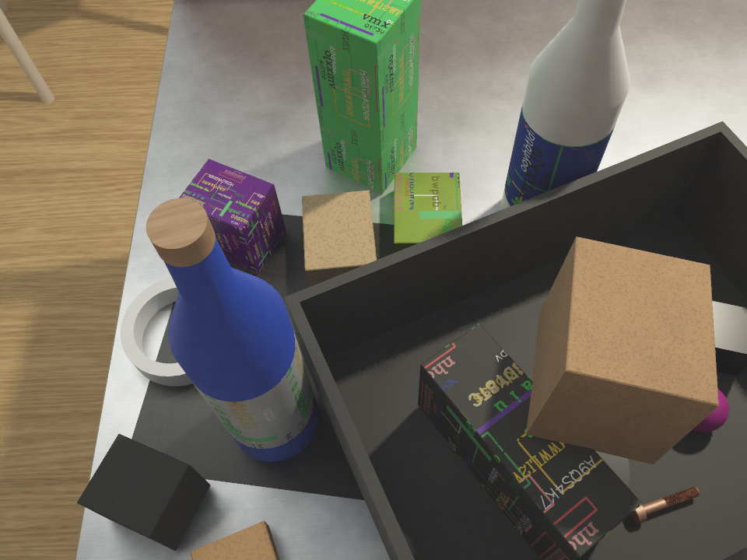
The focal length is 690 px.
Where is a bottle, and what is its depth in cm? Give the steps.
Pixel: (233, 338)
Endpoints: (179, 364), (278, 293)
Span in pixels = sqrt((278 - 179)^2 + (364 - 293)^2) = 122 px
Real span: about 7.4 cm
Distance = focal length * real span / span in pixels = 690 * 7.4 / 122 = 41.9 cm
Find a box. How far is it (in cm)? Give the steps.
Pixel: (145, 491)
Endpoints: (98, 466), (194, 514)
Span in pixels = sqrt((194 - 98)^2 + (514 - 466)^2) = 107 px
Real span: about 8.6 cm
Distance = focal length * real span / span in pixels = 690 * 8.6 / 107 = 55.5 cm
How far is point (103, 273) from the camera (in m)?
1.399
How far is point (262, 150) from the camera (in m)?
0.747
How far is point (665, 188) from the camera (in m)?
0.633
